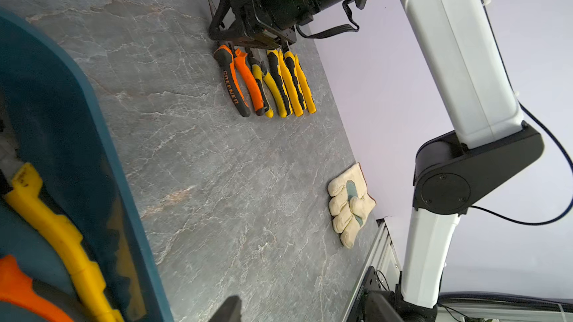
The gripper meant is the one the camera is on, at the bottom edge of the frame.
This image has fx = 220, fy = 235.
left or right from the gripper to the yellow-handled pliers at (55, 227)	left
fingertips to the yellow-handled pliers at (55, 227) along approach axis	0.057 m
